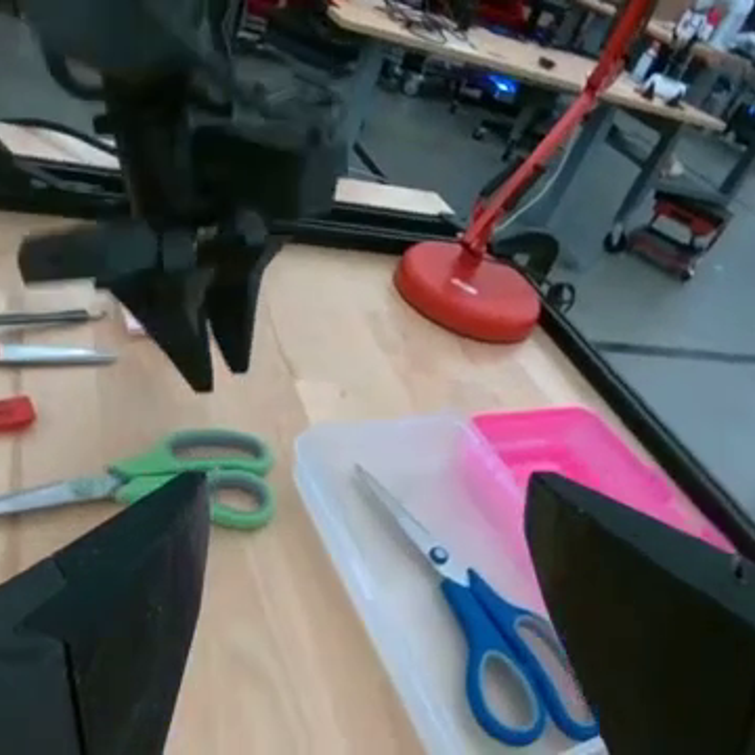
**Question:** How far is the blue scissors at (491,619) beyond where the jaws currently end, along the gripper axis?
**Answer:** 205 mm

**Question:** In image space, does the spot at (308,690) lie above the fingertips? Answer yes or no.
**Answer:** no

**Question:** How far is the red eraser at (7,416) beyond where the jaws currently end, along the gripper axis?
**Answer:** 263 mm

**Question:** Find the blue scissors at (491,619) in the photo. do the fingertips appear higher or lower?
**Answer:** higher

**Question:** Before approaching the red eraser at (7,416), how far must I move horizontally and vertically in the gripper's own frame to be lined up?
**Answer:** 181 mm left, then 102 mm down

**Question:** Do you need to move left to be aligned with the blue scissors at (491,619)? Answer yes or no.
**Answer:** no

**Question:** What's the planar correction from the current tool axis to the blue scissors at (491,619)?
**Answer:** 93 mm right, then 197 mm down

